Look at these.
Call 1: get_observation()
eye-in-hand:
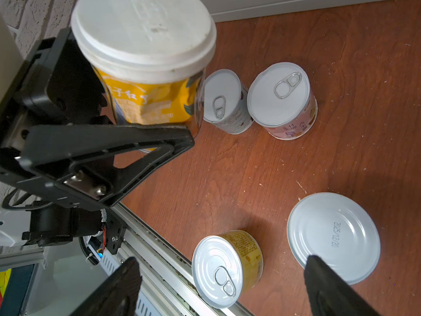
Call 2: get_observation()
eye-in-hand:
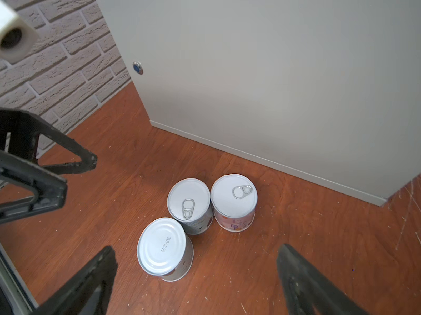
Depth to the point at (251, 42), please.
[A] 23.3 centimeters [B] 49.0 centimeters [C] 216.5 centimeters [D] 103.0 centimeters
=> A
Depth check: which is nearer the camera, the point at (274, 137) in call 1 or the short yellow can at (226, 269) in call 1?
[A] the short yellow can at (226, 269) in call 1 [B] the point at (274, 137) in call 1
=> A
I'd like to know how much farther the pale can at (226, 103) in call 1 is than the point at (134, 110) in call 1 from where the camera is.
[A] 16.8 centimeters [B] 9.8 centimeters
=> A
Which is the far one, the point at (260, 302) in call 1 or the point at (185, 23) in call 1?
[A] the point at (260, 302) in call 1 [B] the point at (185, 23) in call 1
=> A
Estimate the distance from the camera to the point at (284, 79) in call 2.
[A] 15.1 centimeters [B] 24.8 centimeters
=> B
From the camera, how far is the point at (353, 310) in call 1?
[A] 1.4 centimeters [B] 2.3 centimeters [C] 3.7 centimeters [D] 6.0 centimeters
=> D
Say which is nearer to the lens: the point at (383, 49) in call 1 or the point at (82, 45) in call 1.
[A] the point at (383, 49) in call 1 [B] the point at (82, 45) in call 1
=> B
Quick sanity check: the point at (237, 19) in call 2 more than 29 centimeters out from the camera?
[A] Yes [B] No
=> B
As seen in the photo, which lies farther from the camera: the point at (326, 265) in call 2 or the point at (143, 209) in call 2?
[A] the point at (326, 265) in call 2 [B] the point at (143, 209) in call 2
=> B
